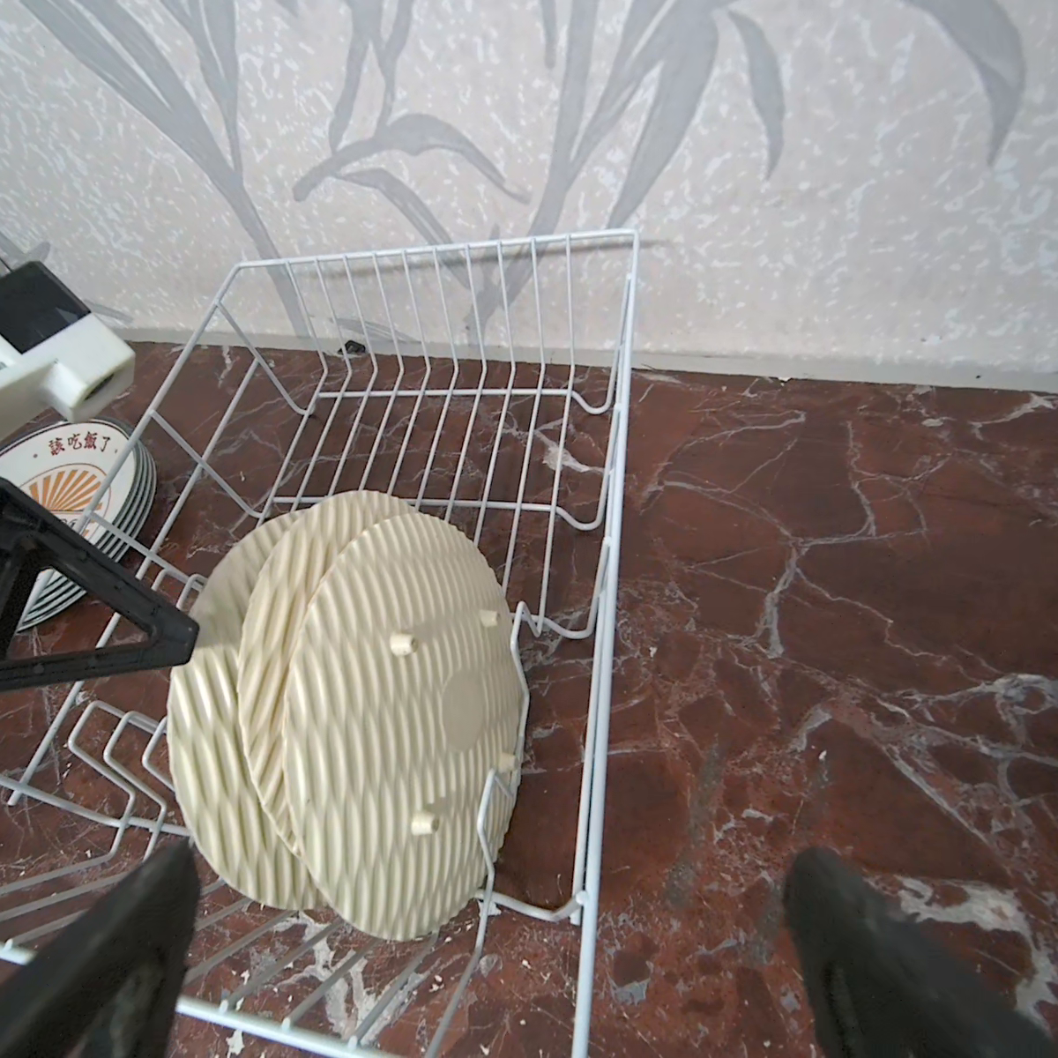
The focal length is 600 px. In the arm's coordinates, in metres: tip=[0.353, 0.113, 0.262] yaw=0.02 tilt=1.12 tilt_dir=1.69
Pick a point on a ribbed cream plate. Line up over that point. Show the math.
Ribbed cream plate: pixel (401, 699)
Where the gripper would land: (589, 972)
Offset right in the picture ≈ -0.063 m
Offset up in the picture ≈ 0.082 m
Picture right, in the arm's axes = (cos(yaw), sin(yaw)) = (cos(0.02), sin(0.02)) = (1.000, 0.020)
Picture up, in the arm's axes = (-sin(yaw), cos(yaw)) = (-0.020, 1.000)
Move = offset right * picture right + offset up * picture up = -0.063 * (1.000, 0.020) + 0.082 * (-0.020, 1.000) = (-0.065, 0.081) m
New position = tip + move = (0.353, 0.113) + (-0.065, 0.081) = (0.288, 0.194) m
Distance to move = sqrt((-0.065)^2 + 0.081^2) = 0.104 m
Already lined up (within 0.02 m)? 0.104 >= 0.02, so no
